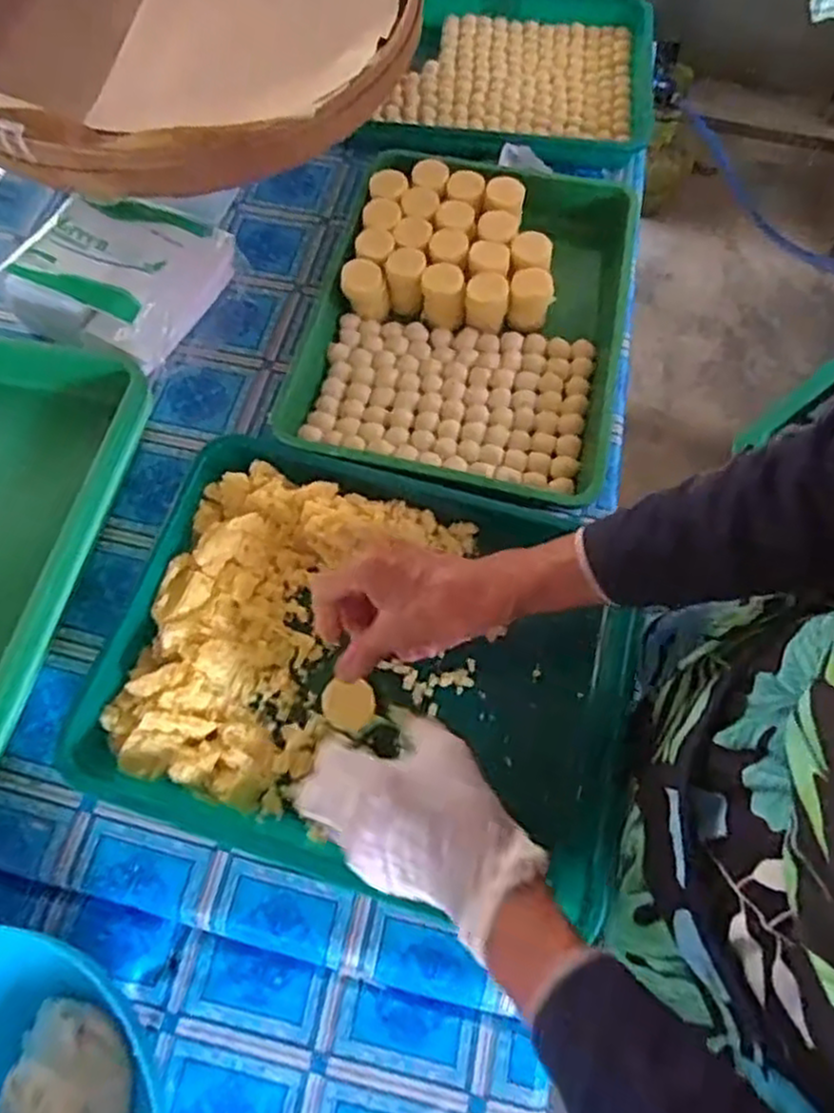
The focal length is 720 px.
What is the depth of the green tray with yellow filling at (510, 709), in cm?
51.3
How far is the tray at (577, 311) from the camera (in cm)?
64.9
